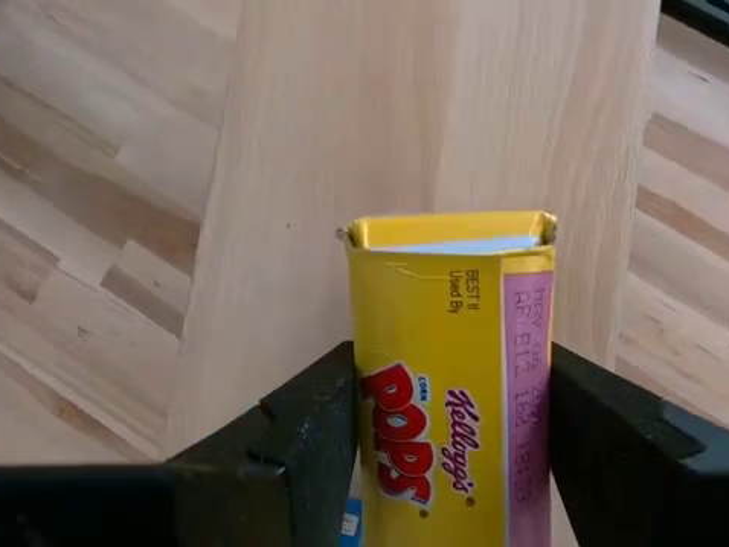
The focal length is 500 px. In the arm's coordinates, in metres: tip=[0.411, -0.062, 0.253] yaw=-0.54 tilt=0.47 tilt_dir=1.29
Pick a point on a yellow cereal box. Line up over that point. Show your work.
Yellow cereal box: at (441, 351)
Spot straight below the gripper: (454, 358)
Error right in the image ≈ -0.001 m
Error up in the image ≈ 0.003 m
Image right, in the arm's axes = (cos(yaw), sin(yaw)) = (cos(-0.54), sin(-0.54)) = (0.858, -0.514)
Image up, in the arm's axes = (-sin(yaw), cos(yaw)) = (0.514, 0.858)
Move = error right · image right + error up · image up = -0.001 · (0.858, -0.514) + 0.003 · (0.514, 0.858) = (0.001, 0.003) m
Target = tip + move = (0.411, -0.062) + (0.001, 0.003) = (0.412, -0.059) m
Length of the move = √(0.001² + 0.003²) = 0.003 m
Lined up before moving (within 0.02 m)? 0.003 < 0.02, so yes
